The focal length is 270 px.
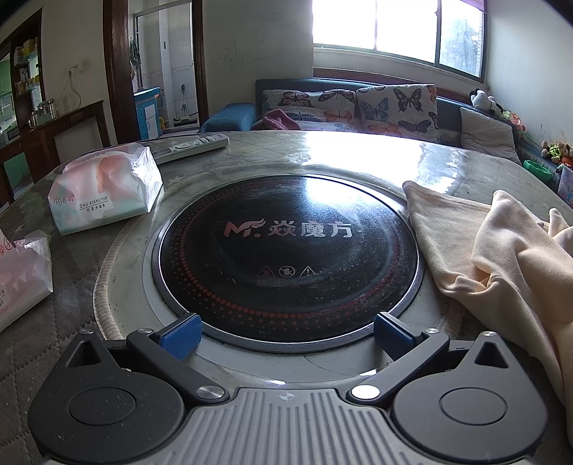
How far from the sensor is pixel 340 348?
0.144 metres

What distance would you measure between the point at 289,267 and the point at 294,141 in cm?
30.5

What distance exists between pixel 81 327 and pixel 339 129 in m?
1.559

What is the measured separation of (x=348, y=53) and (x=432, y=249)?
98.85 inches

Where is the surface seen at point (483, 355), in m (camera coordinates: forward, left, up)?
(0.074, -0.072, -0.038)

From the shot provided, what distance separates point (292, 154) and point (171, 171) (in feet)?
0.575

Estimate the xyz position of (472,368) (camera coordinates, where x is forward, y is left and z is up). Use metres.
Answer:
(0.062, -0.057, -0.035)

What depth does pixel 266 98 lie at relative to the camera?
4.924ft

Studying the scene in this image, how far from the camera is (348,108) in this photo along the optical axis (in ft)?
4.932

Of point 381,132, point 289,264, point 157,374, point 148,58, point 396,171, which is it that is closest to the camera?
point 157,374

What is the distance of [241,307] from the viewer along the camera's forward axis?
0.166 meters

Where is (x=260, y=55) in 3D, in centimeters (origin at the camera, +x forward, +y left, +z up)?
(146.4, 18.9, 136.2)

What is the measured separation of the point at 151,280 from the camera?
18.1cm

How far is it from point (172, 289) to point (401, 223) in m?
0.209

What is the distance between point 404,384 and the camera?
0.066 m

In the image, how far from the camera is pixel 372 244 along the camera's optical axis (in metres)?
0.216

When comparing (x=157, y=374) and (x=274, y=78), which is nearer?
(x=157, y=374)

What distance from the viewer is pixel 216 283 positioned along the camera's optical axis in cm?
18.2

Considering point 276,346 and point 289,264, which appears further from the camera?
point 289,264

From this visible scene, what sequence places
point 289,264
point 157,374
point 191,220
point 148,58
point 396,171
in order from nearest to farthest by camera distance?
point 157,374 < point 289,264 < point 191,220 < point 396,171 < point 148,58

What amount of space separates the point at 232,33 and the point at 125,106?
1103 mm

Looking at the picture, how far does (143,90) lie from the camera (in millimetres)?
2569

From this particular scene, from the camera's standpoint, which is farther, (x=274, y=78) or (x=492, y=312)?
(x=274, y=78)
